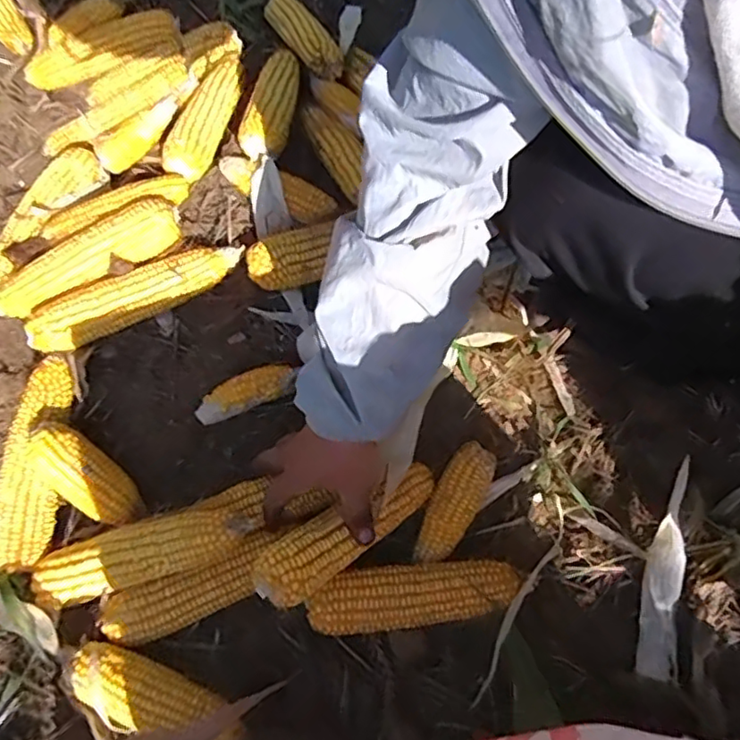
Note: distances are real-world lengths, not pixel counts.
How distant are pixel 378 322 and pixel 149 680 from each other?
0.338 meters

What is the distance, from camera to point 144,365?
2.060 feet

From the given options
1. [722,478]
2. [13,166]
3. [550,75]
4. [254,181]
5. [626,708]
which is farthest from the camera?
[13,166]

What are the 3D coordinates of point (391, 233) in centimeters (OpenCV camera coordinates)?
(1.3, -8.4, 38.0)

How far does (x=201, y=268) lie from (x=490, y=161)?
0.377 meters

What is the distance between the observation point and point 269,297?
2.091 feet

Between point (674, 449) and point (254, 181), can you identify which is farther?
point (254, 181)

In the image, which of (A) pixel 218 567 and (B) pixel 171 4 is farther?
(B) pixel 171 4

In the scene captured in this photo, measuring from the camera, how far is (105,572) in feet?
1.687

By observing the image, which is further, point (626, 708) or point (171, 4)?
point (171, 4)

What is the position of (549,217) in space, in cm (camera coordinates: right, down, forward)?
(9.6, -8.1, 33.1)

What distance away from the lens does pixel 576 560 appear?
0.557 metres

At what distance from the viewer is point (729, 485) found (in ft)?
1.854

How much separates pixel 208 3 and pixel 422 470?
0.708m

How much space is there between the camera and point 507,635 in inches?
20.11

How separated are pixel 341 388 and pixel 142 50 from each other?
0.587 meters

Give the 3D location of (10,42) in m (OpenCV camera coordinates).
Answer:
(-0.458, -0.417, 0.788)

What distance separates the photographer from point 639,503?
0.577m

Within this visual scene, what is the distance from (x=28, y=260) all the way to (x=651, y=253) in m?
0.598

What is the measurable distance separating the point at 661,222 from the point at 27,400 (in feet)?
1.754

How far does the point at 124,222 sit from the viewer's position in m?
0.612

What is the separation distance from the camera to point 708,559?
52.7 cm

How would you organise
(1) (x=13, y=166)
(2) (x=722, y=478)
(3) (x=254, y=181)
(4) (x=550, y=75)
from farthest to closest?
(1) (x=13, y=166)
(3) (x=254, y=181)
(2) (x=722, y=478)
(4) (x=550, y=75)
